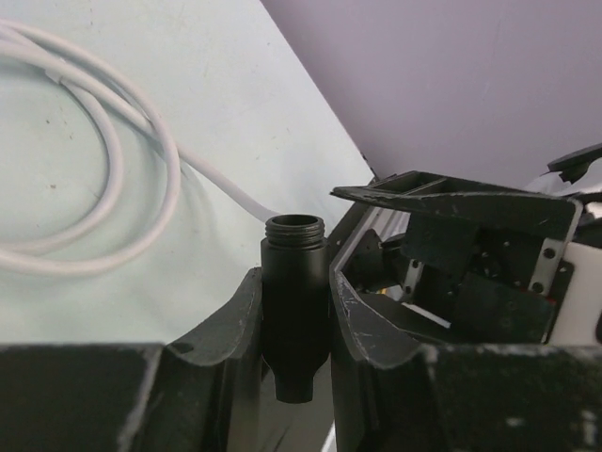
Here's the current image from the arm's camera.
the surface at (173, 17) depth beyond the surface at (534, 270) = 310 millimetres
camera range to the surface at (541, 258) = 201 millimetres
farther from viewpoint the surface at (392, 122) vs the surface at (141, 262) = The surface at (392, 122)
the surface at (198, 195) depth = 443 millimetres
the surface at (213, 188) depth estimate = 463 millimetres
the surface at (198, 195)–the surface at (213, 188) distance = 27 millimetres
